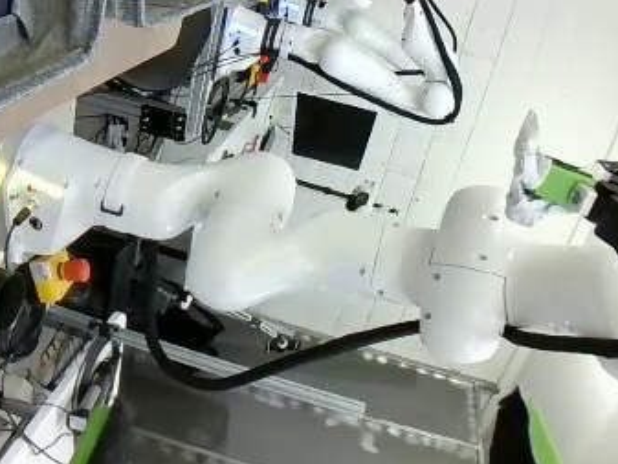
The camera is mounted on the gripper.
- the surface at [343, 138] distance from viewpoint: 294.8 centimeters
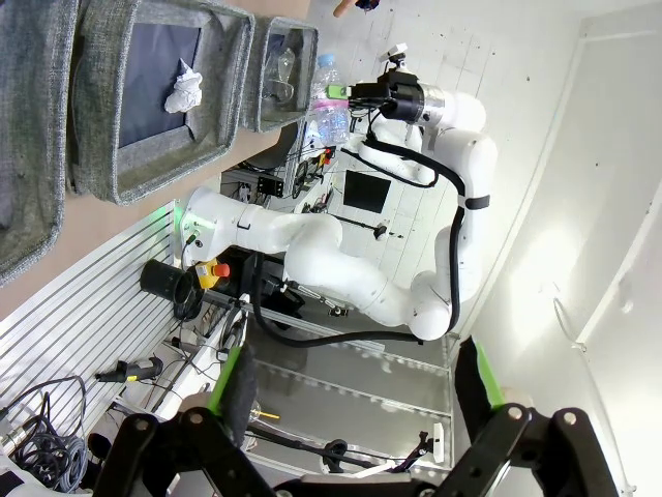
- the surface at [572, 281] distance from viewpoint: 220.7 centimeters
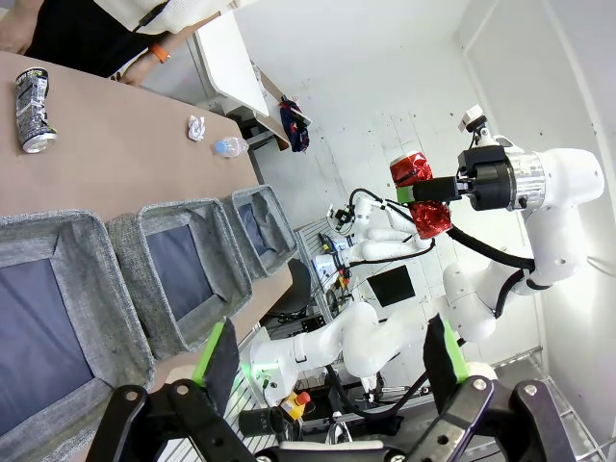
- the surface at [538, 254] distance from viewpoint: 47.6 centimeters
